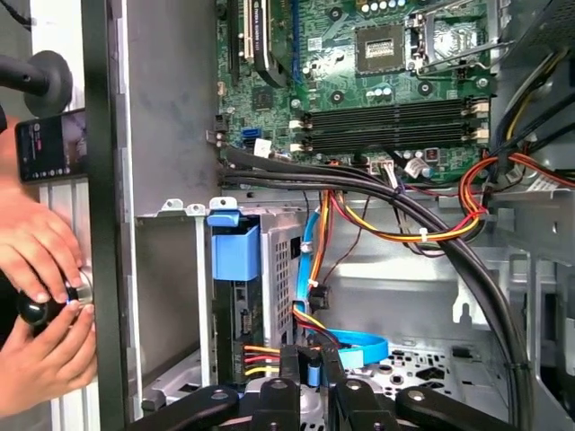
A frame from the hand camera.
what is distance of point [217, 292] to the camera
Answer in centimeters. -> 21.0 cm
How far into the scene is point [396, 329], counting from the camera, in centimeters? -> 33.0 cm
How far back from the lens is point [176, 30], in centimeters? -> 29.6 cm
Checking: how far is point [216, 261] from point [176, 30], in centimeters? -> 21.1 cm
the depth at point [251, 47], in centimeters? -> 32.8 cm
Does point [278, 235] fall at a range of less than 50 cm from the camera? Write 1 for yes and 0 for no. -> 1
